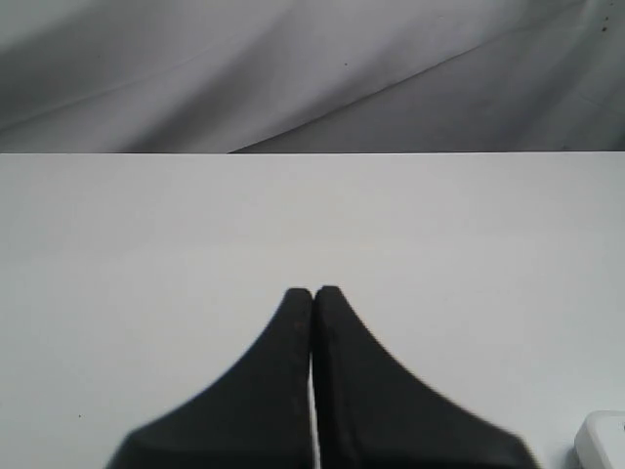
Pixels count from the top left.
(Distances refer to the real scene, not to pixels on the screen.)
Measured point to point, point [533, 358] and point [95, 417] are 314 mm apart.
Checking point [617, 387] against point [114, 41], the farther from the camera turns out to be point [114, 41].
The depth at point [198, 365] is 354 mm.
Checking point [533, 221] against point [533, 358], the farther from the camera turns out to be point [533, 221].
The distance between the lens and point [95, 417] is 316 mm.
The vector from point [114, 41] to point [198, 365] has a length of 675 mm.
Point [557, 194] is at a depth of 611 mm.
